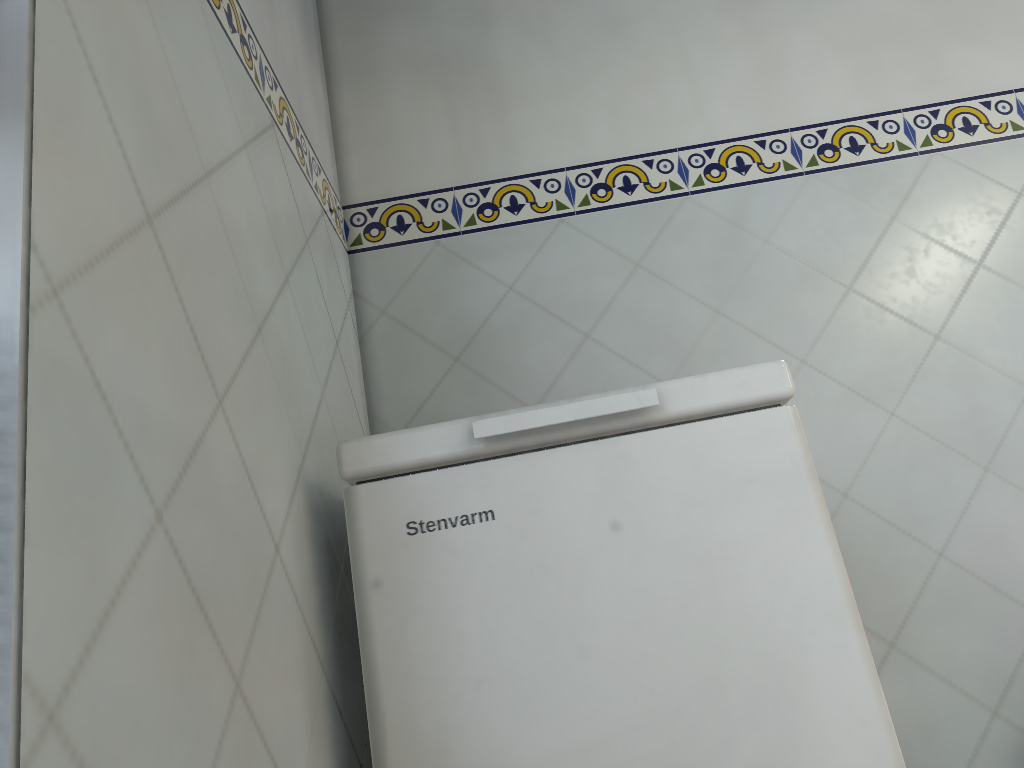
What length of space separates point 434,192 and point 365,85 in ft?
1.15

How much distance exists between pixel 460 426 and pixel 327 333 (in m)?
0.46

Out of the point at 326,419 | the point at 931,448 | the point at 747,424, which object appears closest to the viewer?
the point at 747,424

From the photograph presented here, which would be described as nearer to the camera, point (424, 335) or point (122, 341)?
point (122, 341)

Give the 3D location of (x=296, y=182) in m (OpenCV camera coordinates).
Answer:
(-0.378, -0.354, 1.347)

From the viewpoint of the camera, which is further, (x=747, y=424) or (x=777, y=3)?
(x=777, y=3)

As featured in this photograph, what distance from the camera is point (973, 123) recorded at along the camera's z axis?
1.73 m

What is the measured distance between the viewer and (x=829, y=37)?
5.999 feet

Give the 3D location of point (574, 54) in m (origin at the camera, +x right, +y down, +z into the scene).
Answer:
(0.151, -0.796, 1.853)

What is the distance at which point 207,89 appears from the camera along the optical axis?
3.141 ft

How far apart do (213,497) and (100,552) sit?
0.686ft

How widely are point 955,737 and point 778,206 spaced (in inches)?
43.00

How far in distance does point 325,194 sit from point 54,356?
3.695 feet

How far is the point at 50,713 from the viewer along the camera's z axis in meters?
0.46

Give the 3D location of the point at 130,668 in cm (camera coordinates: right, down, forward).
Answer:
(-27.3, 20.4, 55.0)

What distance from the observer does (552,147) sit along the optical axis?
177.8 cm

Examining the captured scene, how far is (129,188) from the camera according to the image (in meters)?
0.69

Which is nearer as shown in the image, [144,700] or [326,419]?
[144,700]

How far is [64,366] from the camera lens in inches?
21.15

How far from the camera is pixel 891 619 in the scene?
1428 millimetres

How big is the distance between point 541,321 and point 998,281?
3.169ft

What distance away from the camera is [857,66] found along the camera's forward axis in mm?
1800

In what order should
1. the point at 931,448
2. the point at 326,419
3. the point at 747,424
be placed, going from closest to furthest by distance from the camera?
the point at 747,424
the point at 326,419
the point at 931,448
